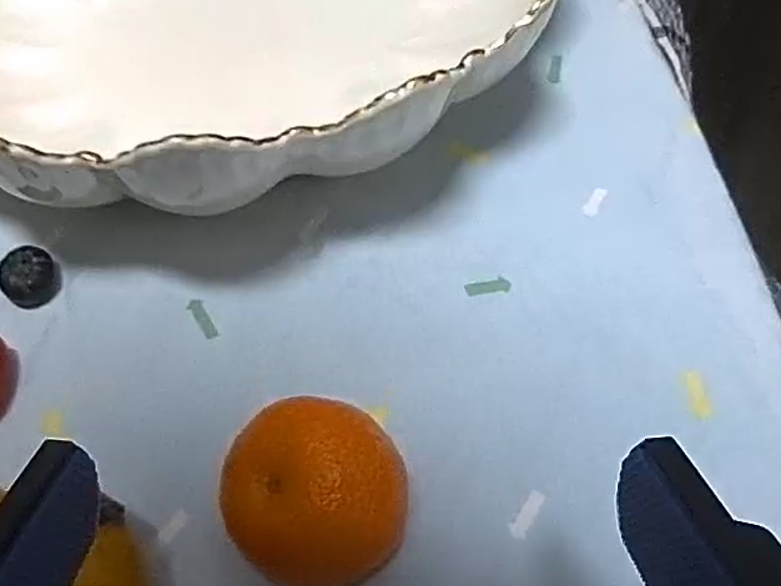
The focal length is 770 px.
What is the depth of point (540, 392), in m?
0.214
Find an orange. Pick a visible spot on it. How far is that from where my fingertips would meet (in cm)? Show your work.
Where the fingertips would meet: pixel (363, 448), depth ≈ 12.9 cm
Orange: pixel (315, 483), depth ≈ 16.7 cm
Forward = object depth − fingertip depth = 16.7 − 12.9 = 3.8 cm
Right of the fingertips ≈ -1.1 cm
Down from the fingertips ≈ 1.9 cm
Total distance = √(forward² + right² + down²) = √(3.8² + (-1.1)² + 1.9²) = 4.4 cm
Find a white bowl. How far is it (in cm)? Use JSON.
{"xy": [203, 5], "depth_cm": 33.7}
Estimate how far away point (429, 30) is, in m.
0.308
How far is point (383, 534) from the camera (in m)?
0.167
